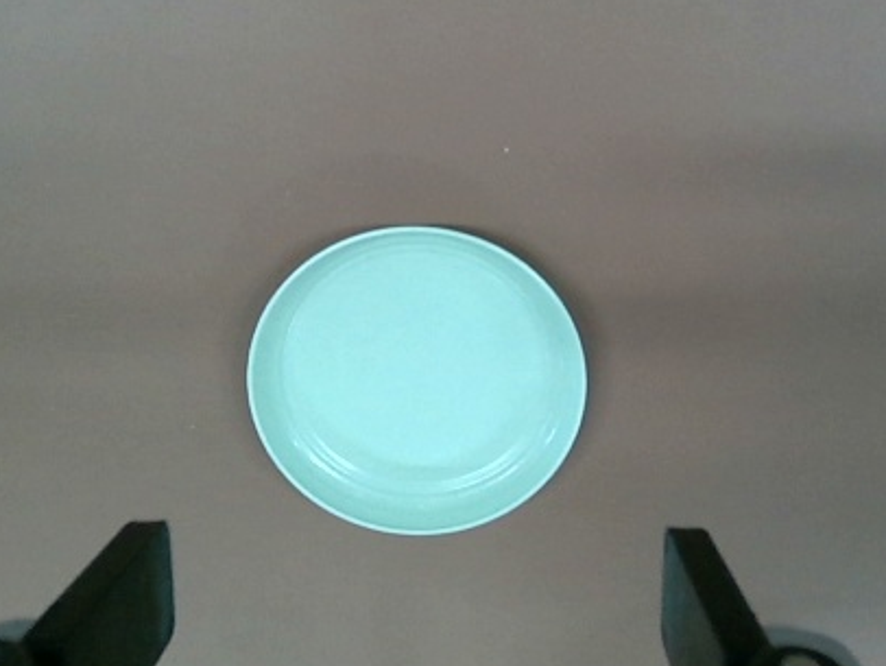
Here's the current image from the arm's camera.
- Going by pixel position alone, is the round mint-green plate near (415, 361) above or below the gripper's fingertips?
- above
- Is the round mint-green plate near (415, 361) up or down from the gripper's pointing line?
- down
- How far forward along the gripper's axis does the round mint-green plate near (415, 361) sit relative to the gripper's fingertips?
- 0.346 meters
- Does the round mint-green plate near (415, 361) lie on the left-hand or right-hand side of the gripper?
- left
